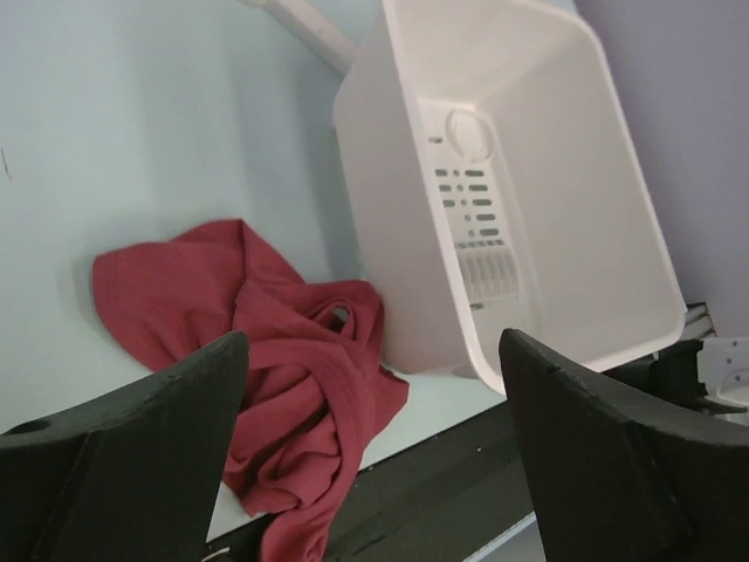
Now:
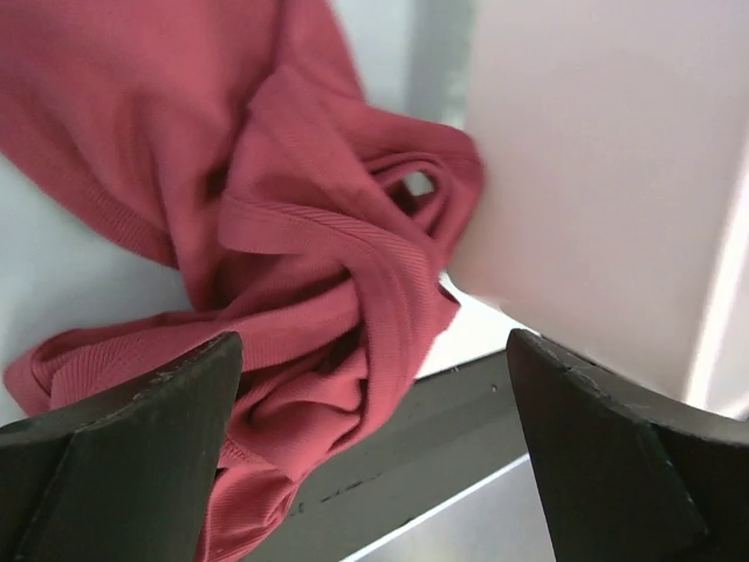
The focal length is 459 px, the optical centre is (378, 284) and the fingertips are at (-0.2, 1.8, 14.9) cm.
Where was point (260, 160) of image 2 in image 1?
[244, 324]
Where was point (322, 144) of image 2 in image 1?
[272, 308]
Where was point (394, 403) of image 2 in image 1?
[361, 446]
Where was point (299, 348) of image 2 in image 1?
[293, 422]
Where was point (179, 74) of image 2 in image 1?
[202, 298]
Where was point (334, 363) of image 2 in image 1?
[313, 425]
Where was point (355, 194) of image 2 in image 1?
[298, 327]
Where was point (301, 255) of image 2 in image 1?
[279, 366]
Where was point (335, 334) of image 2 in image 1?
[312, 408]
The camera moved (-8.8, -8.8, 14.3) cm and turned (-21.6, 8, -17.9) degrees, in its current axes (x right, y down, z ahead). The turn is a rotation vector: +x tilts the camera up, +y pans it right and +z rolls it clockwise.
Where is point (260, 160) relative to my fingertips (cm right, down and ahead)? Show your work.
Same point in image 1: (244, 324)
Lens distortion: small
With the camera's turn undone = (244, 324) rotated by (21.6, -8, 17.9) degrees = (183, 86)
Shift in x = 183 - 260 = -77 px
Pixels from centre = 183 - 378 = -195 px
Depth = (focal length * move right - pixels from centre * move ahead) / shift = (459 * (-8.8) - (-195) * 14.3) / (-77) = (-4039.2 - (-2788.5)) / (-77) = -1250.7 / (-77) = 16.2 cm
Right of the camera = (x - centre x) * depth / focal length = (260 - 378) * 16.2 / 459 = -4.2 cm
Down from the camera = (y - centre y) * depth / focal length = (160 - 284) * 16.2 / 459 = -4.4 cm
From the fingertips = (right, down, depth) - fingertips = (-4.2, -4.4, 16.2) - (-0.2, 1.8, 14.9) = (-4.0, -6.2, 1.3) cm
Is that point where the fingertips would close? no
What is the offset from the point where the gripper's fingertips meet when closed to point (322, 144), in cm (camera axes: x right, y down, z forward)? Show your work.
Same point in image 1: (272, 308)
Lens distortion: small
With the camera's turn undone = (272, 308) rotated by (21.6, -8, 17.9) degrees = (219, 79)
Shift in x = 219 - 322 = -103 px
Pixels from centre = 219 - 378 = -159 px
Depth = (focal length * move right - pixels from centre * move ahead) / shift = (459 * (-8.8) - (-159) * 14.3) / (-103) = (-4039.2 - (-2273.7)) / (-103) = -1765.5 / (-103) = 17.1 cm
Right of the camera = (x - centre x) * depth / focal length = (322 - 378) * 17.1 / 459 = -2.1 cm
Down from the camera = (y - centre y) * depth / focal length = (144 - 284) * 17.1 / 459 = -5.2 cm
From the fingertips = (right, down, depth) - fingertips = (-2.1, -5.2, 17.1) - (-0.2, 1.8, 14.9) = (-1.9, -7.0, 2.2) cm
Is that point where the fingertips would close? no
